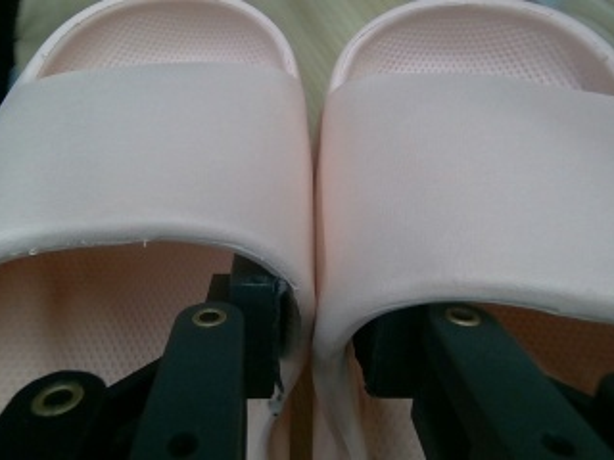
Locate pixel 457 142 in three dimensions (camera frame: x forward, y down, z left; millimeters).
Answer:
(83, -17, -29)

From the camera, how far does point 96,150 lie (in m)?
0.083

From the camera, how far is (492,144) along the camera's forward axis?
0.268ft

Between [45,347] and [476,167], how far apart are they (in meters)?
0.133

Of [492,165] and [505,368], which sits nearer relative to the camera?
[505,368]

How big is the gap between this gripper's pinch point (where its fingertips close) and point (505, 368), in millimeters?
62

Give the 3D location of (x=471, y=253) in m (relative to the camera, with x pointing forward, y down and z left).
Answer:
(0.068, 0.004, -0.026)

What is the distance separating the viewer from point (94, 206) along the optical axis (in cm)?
7.5

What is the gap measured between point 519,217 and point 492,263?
1.0 centimetres

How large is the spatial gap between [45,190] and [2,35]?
334 mm

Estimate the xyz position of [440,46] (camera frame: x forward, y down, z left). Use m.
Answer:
(0.134, -0.058, -0.042)

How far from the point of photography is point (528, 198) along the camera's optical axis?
2.87 inches

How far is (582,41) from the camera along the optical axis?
12.0 cm

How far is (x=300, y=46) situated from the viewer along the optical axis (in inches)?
10.50

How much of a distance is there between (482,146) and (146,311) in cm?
11.5

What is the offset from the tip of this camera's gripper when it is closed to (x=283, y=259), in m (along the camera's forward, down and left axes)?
(-0.033, -0.001, 0.005)

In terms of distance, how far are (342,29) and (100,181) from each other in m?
0.234

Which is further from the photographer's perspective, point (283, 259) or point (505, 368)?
point (283, 259)

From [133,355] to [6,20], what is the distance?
0.330 meters

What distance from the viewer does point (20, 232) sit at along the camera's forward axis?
7.1 centimetres

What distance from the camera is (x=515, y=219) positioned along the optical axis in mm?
70

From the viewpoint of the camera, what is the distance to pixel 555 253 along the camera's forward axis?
0.066 meters
